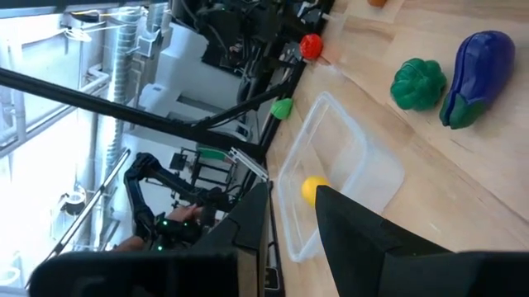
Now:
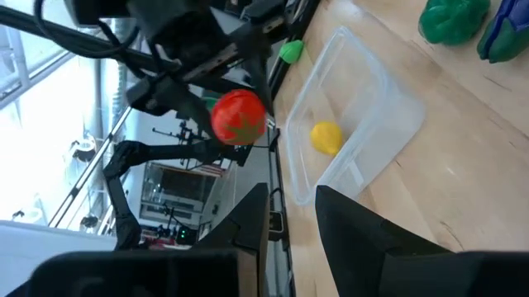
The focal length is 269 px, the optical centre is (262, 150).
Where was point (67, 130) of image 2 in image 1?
[58, 181]
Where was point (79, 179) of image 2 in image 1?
[65, 234]
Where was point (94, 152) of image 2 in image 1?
[84, 205]
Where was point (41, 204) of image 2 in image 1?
[20, 262]
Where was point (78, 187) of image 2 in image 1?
[63, 243]
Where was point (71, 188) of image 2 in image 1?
[55, 244]
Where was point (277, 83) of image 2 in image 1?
[269, 137]
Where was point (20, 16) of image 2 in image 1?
[30, 81]
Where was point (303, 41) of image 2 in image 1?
[293, 100]
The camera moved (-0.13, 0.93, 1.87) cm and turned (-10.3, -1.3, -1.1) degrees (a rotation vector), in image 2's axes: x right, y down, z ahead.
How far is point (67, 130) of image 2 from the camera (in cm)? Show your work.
Match in image 1: (58, 181)
Lens distortion: small
Corrected for the turn = (58, 181) rotated by (10.3, 1.3, 1.1) degrees = (68, 129)
Parallax in x = 68 - 67 = 1 px, too small to triangulate
Depth ≈ 360.6 cm
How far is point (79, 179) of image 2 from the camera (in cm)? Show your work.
Match in image 1: (65, 234)
Lens distortion: small
Corrected for the turn = (65, 234) rotated by (10.3, 1.3, 1.1) degrees = (80, 179)
Parallax in x = 80 - 79 = 1 px, too small to triangulate
Depth ≈ 383.7 cm
